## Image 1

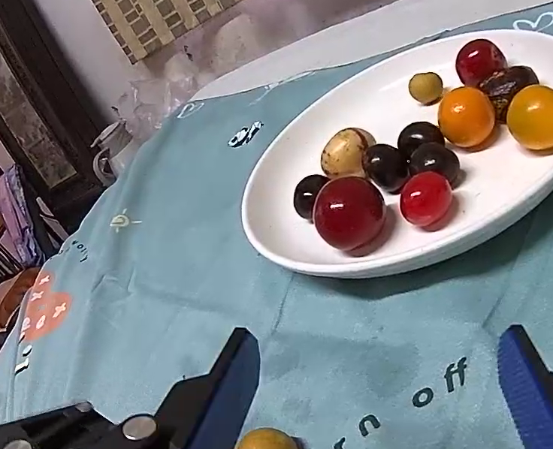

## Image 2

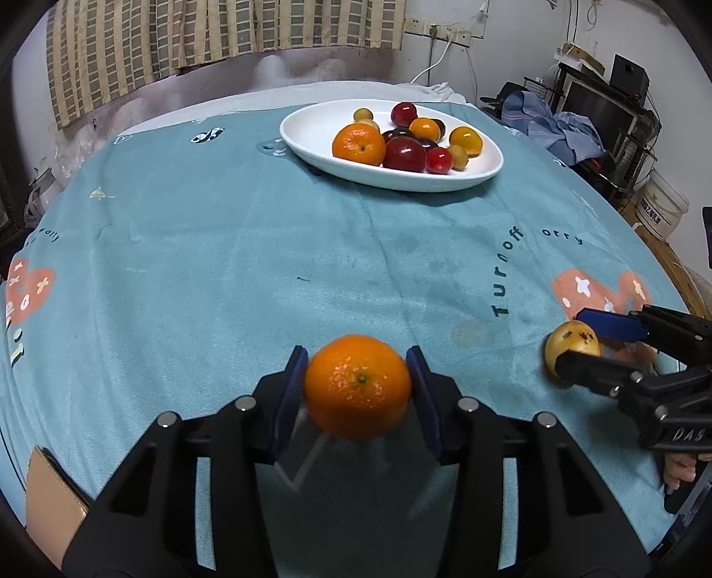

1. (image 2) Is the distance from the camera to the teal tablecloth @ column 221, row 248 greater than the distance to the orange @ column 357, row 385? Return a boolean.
true
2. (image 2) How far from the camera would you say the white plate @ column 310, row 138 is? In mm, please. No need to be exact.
289 millimeters
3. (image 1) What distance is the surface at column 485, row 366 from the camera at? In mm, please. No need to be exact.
164 millimeters
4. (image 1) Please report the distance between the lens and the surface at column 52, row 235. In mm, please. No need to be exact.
2122 millimeters
